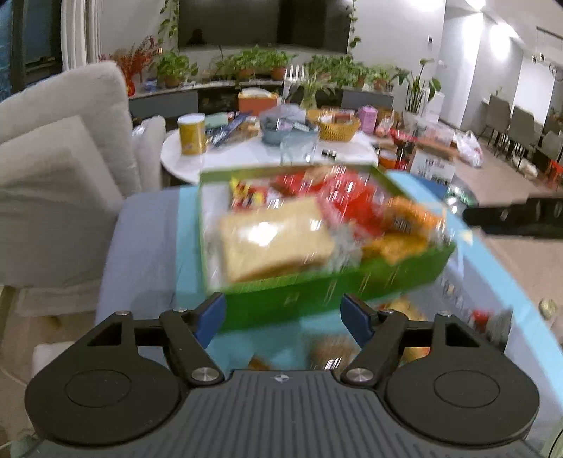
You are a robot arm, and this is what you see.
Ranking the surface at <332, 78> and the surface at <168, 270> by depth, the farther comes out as the surface at <332, 78>.
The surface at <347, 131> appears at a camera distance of 34.1 inches.
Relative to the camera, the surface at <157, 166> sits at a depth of 25.5 inches.
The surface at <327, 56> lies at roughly 80.1 inches from the camera.
